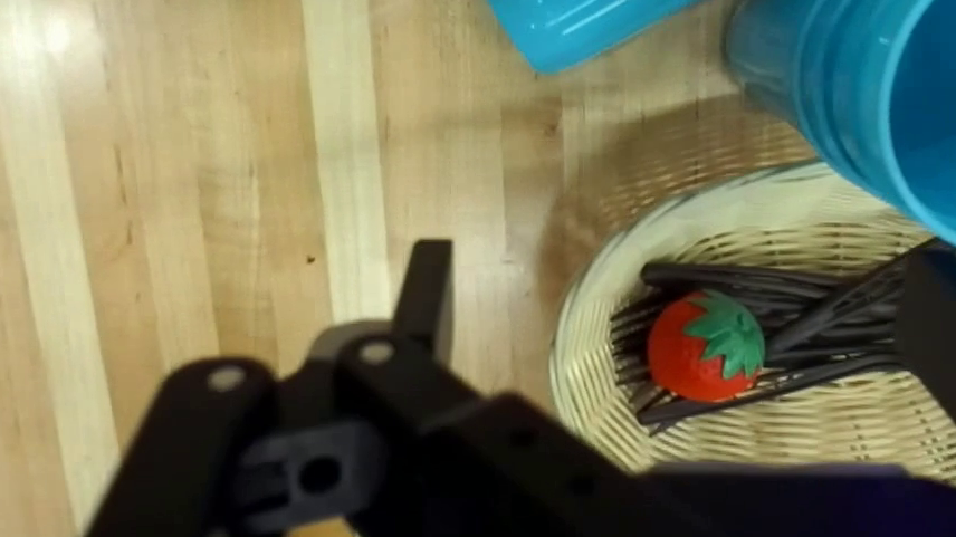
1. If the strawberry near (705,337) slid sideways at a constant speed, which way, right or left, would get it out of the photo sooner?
right
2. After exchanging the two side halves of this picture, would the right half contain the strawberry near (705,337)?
no
